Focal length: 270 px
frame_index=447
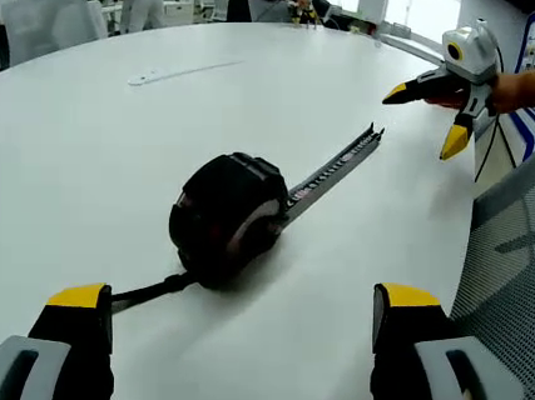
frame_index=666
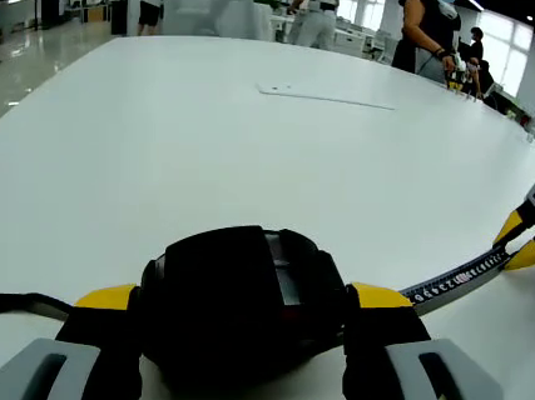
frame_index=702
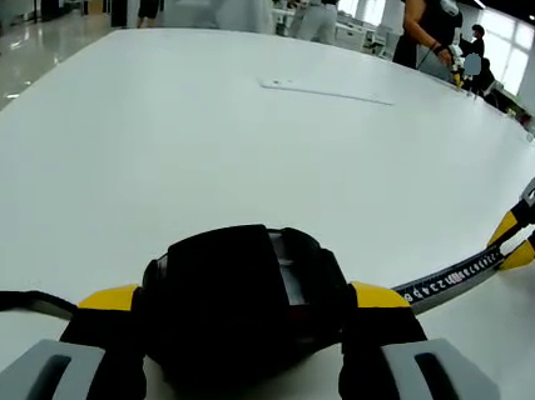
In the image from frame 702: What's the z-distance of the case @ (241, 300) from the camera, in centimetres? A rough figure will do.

8cm.

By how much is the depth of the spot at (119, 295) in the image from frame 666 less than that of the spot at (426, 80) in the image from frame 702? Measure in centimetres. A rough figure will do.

87cm.

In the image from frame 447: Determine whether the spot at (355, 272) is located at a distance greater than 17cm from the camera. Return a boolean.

True

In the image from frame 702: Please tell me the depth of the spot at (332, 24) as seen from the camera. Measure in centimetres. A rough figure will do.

217cm.

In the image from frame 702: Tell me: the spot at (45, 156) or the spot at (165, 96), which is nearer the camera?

The spot at (45, 156).

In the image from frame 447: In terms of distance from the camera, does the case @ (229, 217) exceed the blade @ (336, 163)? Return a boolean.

False

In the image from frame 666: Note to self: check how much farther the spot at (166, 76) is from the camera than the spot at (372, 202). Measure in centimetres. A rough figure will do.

19cm.

